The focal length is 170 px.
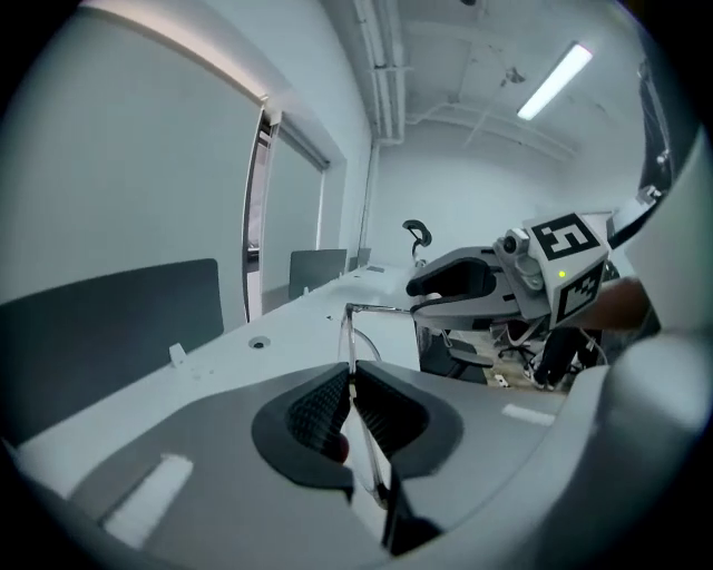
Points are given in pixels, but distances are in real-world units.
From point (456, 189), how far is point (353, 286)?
96.60 inches

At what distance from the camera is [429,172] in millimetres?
2282

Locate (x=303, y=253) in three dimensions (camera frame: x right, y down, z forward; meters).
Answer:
(-0.243, -0.137, 0.793)

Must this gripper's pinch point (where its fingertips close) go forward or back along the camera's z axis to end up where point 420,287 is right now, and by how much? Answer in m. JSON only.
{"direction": "forward", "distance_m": 0.069}

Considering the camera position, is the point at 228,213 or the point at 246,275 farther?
the point at 246,275

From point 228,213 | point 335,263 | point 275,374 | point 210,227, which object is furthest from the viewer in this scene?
point 335,263

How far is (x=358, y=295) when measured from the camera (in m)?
1.047

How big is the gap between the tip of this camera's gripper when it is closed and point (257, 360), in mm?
415

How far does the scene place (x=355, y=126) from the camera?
4.463 ft

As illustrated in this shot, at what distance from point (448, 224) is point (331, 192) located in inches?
77.92

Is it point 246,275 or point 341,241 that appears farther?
point 341,241

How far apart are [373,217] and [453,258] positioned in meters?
2.637

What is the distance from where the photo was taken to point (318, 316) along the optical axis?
0.700 meters

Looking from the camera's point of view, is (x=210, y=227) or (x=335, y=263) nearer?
(x=210, y=227)

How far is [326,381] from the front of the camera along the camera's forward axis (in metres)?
0.082

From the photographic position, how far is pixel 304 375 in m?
0.084

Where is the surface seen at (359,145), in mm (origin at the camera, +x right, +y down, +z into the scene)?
(66, -1535, 1585)

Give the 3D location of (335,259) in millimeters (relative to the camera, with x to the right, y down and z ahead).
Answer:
(-131, -160, 1237)

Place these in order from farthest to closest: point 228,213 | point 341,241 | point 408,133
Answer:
point 408,133
point 341,241
point 228,213

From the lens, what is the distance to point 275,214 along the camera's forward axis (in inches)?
34.49

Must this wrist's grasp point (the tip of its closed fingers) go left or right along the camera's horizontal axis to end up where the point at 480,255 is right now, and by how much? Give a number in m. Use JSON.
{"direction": "right", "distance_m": 0.135}

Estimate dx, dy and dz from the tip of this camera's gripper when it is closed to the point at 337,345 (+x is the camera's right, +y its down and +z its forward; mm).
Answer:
(-61, 155, 410)

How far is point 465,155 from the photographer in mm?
2093

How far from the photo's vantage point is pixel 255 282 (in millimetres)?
916

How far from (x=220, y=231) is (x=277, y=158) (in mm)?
556

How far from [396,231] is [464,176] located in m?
1.493

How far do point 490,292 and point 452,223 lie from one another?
2.827 meters
